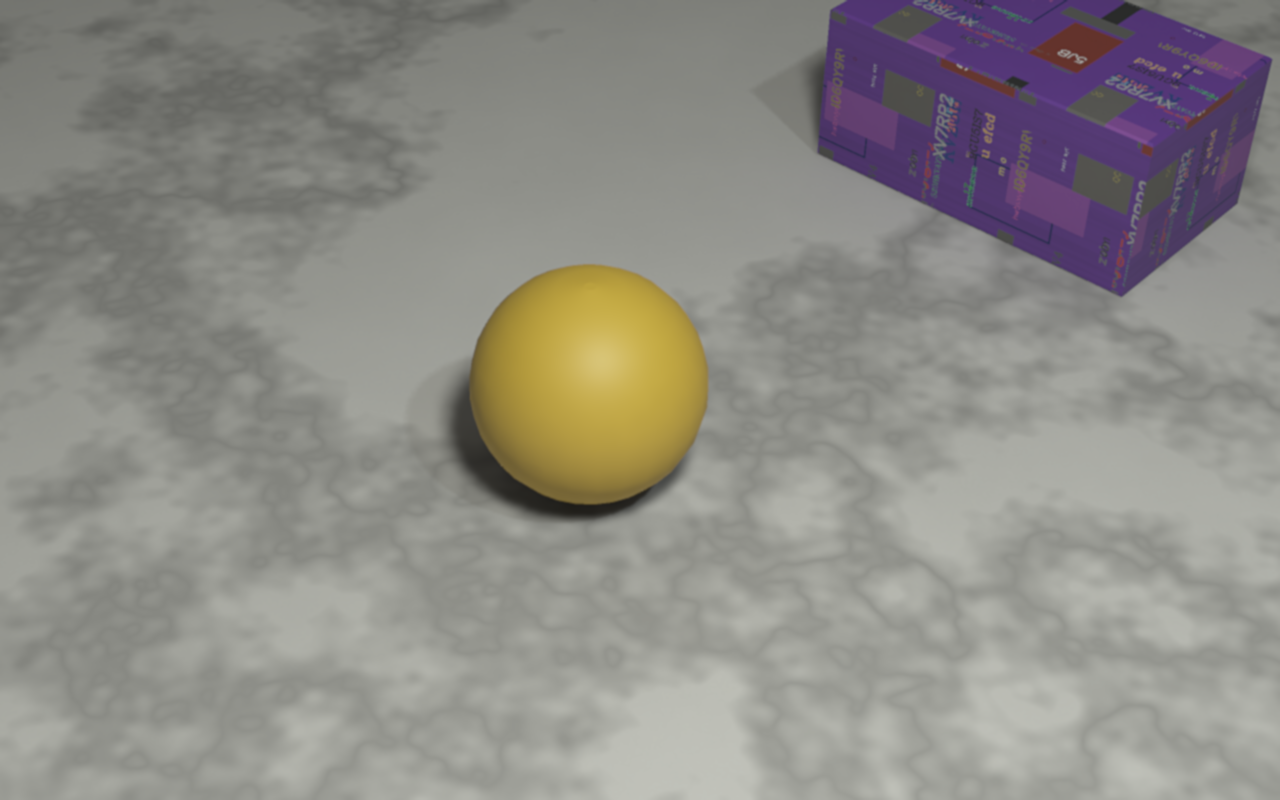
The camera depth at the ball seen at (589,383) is 55 cm.
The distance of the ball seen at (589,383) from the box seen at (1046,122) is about 20 cm.
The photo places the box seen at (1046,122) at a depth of 66 cm.
